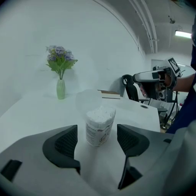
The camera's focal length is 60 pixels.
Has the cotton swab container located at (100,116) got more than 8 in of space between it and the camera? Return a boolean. False
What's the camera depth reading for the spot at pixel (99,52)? 22.0 in
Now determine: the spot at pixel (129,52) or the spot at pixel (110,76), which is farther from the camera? The spot at pixel (129,52)
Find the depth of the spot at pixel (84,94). 21.8 in
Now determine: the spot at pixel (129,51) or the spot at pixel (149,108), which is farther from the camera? The spot at pixel (129,51)
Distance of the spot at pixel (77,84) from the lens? 20.5 in
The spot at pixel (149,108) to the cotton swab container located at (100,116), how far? 19.2 in
